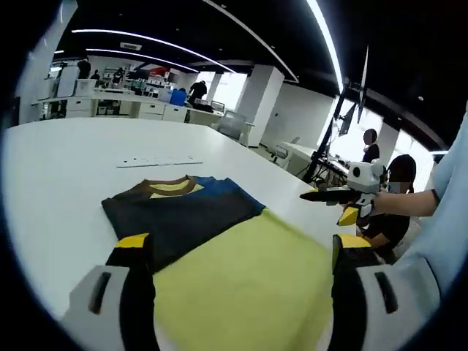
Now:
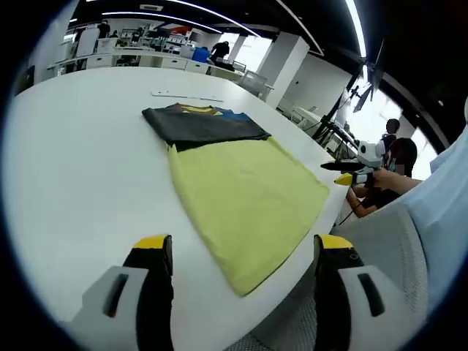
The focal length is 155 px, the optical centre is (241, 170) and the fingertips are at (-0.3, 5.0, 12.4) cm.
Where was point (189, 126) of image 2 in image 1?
[161, 228]
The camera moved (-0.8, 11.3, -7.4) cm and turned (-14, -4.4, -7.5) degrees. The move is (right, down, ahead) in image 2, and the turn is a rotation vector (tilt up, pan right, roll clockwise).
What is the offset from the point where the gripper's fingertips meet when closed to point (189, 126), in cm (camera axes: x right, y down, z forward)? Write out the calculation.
Same point in image 1: (161, 228)
Lens distortion: too large to triangulate
Depth by eye ≈ 30.7 cm
Right of the camera ≈ -11.2 cm
Down from the camera ≈ -9.4 cm
Offset = (right, down, depth) − fingertips = (-11.2, -9.4, 30.7) − (-0.3, 5.0, 12.4) = (-10.9, -14.4, 18.3) cm
Between the fingers? no
